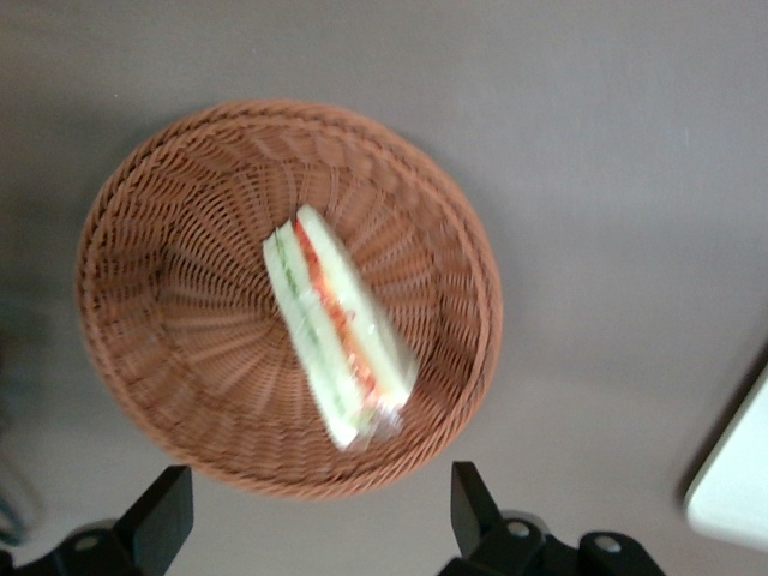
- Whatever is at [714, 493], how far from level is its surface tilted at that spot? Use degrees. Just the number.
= 3
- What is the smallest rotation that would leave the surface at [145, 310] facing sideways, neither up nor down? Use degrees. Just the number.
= 31
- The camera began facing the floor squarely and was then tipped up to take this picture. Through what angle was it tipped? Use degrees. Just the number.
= 19
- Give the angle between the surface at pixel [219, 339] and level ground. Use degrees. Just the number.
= 4
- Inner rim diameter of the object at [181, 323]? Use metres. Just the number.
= 0.272
